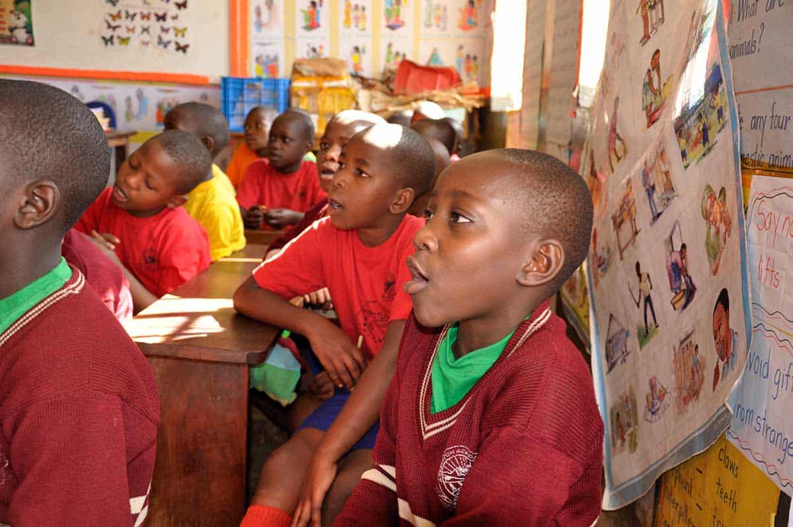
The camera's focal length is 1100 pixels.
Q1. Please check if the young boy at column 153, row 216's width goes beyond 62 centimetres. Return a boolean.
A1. False

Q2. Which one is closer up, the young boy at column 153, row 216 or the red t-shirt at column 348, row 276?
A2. The closer one is the red t-shirt.

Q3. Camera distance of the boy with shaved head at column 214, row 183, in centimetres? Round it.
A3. 378 centimetres.

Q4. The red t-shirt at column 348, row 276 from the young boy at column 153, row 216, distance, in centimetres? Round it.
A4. Roughly 87 centimetres.

